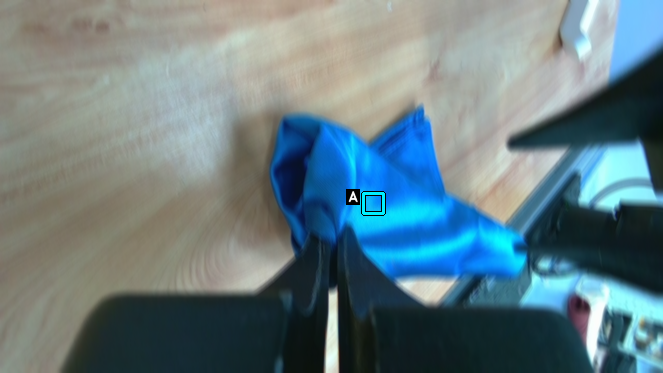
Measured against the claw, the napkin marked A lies right.
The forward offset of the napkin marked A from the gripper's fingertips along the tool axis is 23 millimetres.
